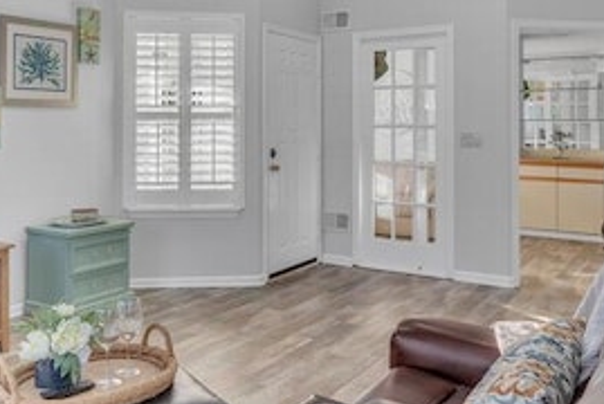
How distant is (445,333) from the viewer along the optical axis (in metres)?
2.55

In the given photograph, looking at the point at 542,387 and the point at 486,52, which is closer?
the point at 542,387

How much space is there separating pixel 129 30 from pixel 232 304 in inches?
80.7

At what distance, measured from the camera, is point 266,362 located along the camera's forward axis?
382 cm

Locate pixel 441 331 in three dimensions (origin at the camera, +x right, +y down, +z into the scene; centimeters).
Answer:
(44, 41, 256)

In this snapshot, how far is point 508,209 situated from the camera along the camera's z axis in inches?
223

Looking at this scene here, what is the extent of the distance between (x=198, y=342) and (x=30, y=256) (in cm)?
123

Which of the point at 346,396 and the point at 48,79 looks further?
the point at 48,79

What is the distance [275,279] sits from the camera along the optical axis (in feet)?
18.4

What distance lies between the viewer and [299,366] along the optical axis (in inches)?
149

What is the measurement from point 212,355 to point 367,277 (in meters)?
2.22

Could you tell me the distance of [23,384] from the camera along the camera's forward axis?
214cm

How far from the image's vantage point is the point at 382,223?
6.12m

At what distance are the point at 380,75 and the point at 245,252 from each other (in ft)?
6.08

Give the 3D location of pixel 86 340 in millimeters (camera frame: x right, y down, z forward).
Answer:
(-628, 399, 2069)

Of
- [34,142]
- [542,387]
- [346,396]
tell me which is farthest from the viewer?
[34,142]

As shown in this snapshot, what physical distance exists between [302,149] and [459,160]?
1183 millimetres

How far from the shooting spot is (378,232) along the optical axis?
20.2 ft

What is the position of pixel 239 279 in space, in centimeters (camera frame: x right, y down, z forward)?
(-48, 56, 538)

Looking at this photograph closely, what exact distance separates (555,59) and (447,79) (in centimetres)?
455

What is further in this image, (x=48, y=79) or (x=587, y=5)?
(x=587, y=5)

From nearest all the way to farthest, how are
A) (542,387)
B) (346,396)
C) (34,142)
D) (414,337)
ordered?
(542,387), (414,337), (346,396), (34,142)

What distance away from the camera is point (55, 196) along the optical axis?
180 inches
